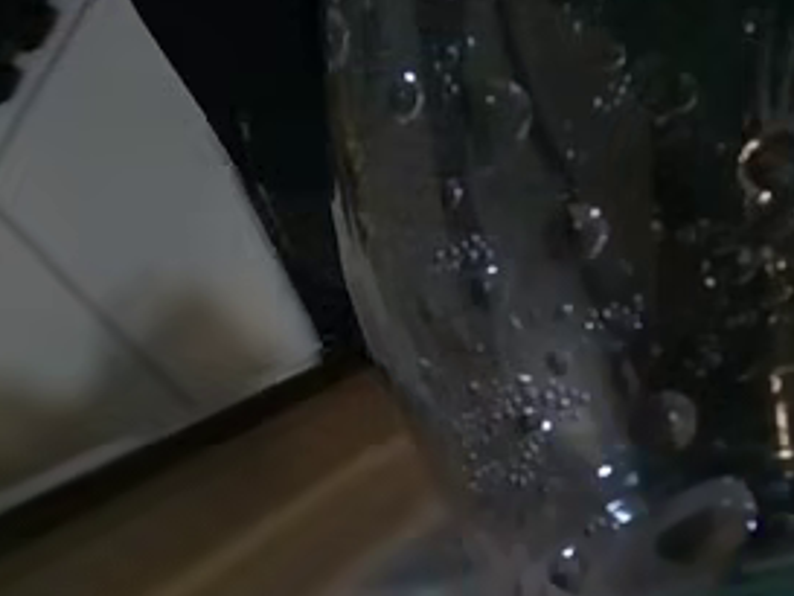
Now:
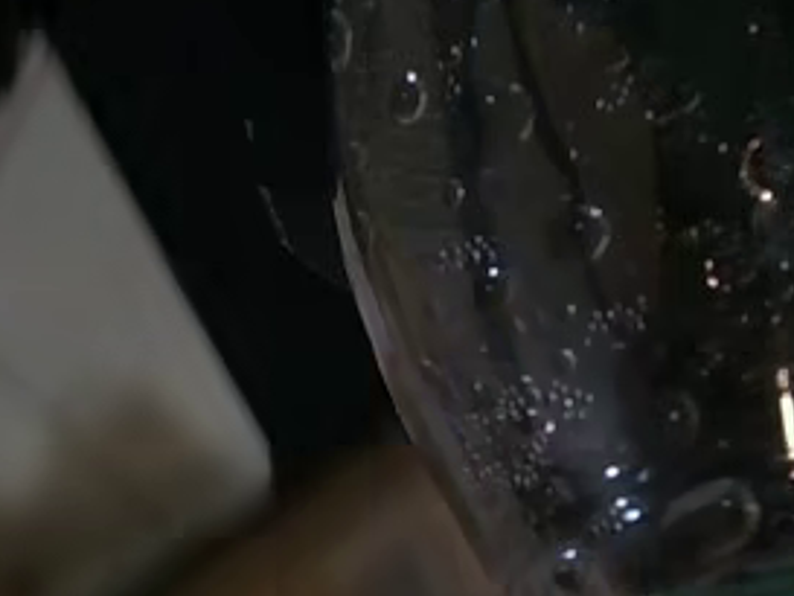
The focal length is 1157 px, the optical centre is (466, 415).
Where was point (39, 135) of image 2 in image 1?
[103, 20]
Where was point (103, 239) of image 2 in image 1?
[163, 131]
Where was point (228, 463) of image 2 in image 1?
[280, 367]
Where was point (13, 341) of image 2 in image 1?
[68, 235]
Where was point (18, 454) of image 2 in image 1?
[69, 352]
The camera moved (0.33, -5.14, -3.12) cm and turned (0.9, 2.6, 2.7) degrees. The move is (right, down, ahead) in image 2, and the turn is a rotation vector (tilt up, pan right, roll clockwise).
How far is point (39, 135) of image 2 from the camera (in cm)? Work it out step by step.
Same point in image 1: (103, 20)
Lens distortion: small
Corrected for the turn = (103, 20) rotated by (-0.9, -2.6, -2.7) degrees = (28, 53)
Shift in y = 53 - 135 = -82 px
Pixels from centre = 53 - 415 = -362 px
Depth = (focal length * move down - pixels from centre * move ahead) / shift = (1157 * (-5.14) - (-362) * (-3.12)) / (-82) = (-5946.98 - 1129.44) / (-82) = -7076.42 / (-82) = 86.3 cm
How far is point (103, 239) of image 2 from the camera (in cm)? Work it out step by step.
Same point in image 1: (163, 131)
Lens distortion: small
Corrected for the turn = (163, 131) rotated by (-0.9, -2.6, -2.7) degrees = (95, 162)
Shift in y = 162 - 239 = -77 px
Pixels from centre = 162 - 415 = -253 px
Depth = (focal length * move down - pixels from centre * move ahead) / shift = (1157 * (-5.14) - (-253) * (-3.12)) / (-77) = (-5946.98 - 789.36) / (-77) = -6736.34 / (-77) = 87.5 cm
